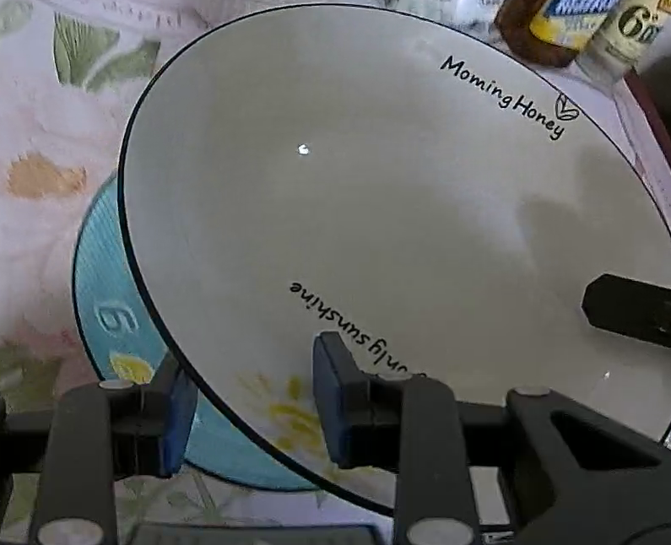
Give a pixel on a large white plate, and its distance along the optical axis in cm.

column 405, row 226, 21.4 cm

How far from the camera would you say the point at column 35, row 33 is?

Approximately 36.9 cm.

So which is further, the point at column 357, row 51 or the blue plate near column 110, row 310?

The blue plate near column 110, row 310.

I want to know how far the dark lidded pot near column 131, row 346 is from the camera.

No dark lidded pot in this image.

